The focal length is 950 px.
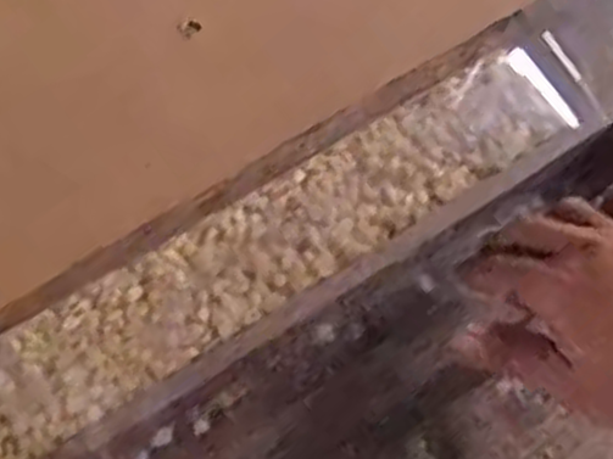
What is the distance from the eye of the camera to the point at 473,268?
50.4 centimetres

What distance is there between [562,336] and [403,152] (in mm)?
153

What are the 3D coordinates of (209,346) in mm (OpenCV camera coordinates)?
(-50, 60, 500)

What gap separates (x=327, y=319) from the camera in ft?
1.774

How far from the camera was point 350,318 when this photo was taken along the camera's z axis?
54.0 centimetres

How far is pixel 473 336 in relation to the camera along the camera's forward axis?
0.451 metres

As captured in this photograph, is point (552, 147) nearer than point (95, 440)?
No

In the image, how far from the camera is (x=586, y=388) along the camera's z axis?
419mm

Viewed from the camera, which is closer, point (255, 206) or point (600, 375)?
point (600, 375)

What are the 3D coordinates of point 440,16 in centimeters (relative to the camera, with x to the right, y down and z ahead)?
(9.7, -15.3, 67.7)

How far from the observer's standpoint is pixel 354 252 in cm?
51.6

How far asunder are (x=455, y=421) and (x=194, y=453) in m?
0.141

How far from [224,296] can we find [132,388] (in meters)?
0.066

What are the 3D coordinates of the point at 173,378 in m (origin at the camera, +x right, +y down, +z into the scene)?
(-0.068, 0.075, 0.493)

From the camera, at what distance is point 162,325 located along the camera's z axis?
0.501m

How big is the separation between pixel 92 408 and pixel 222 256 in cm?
10.2

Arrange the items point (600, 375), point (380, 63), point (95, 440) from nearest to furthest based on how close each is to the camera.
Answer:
point (600, 375)
point (95, 440)
point (380, 63)

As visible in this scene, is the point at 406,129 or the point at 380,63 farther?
the point at 380,63

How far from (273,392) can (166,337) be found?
2.82 inches

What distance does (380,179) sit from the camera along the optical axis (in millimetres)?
532

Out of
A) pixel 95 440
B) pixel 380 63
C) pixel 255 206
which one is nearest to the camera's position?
pixel 95 440

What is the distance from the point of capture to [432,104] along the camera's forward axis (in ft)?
1.803

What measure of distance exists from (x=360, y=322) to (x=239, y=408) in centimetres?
8.1
